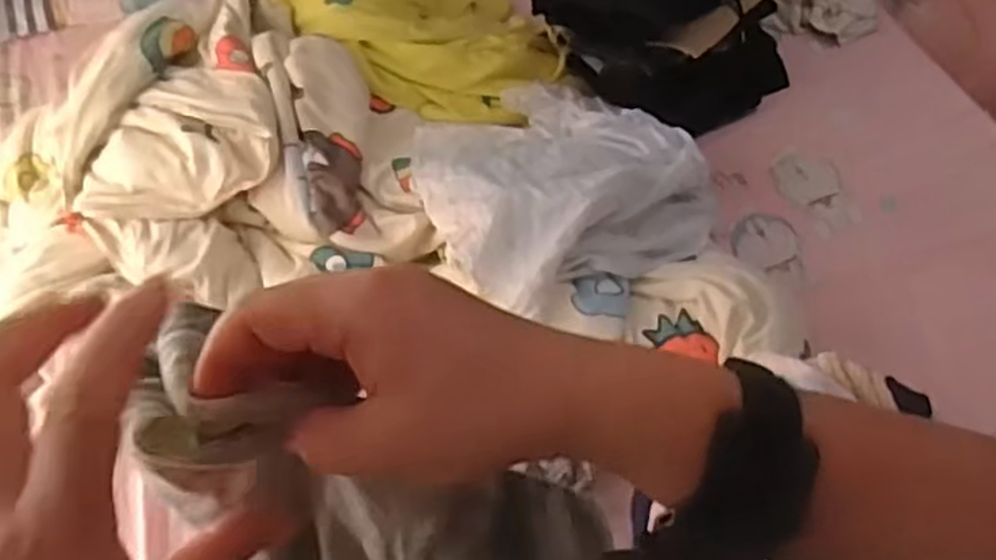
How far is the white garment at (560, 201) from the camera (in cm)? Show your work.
Edge pixels: (444, 265), (706, 162)
Actual size: about 36.8 cm
Size in pixels = sqrt((706 - 444)^2 + (265 - 162)^2) = 282 px
Focal length: about 840 px
Depth = focal length * actual size / size in pixels = 840 * 36.8 / 282 = 109.6 cm
